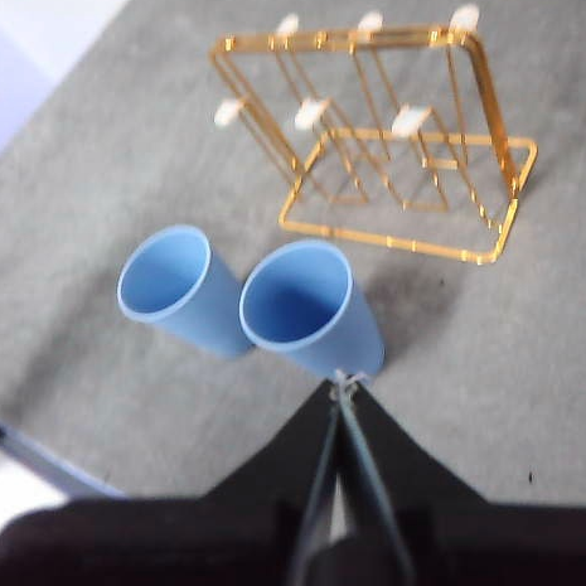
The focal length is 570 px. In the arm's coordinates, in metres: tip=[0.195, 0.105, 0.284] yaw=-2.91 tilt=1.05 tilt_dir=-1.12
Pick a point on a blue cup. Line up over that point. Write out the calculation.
Blue cup: pixel (173, 286)
Spot straight below the gripper: (502, 582)
Error right in the picture ≈ -0.237 m
Error up in the picture ≈ 0.231 m
Picture right, in the arm's axes = (cos(yaw), sin(yaw)) = (cos(-2.91), sin(-2.91)) = (-0.973, -0.230)
Picture up, in the arm's axes = (-sin(yaw), cos(yaw)) = (0.230, -0.973)
Move = error right · picture right + error up · picture up = -0.237 · (-0.973, -0.230) + 0.231 · (0.230, -0.973) = (0.284, -0.170) m
Goal = tip + move = (0.195, 0.105) + (0.284, -0.170) = (0.479, -0.065) m
Distance to move = √(0.284² + (-0.170)²) = 0.331 m
Lined up to begin with (within 0.02 m)? 0.331 ≥ 0.02, so no
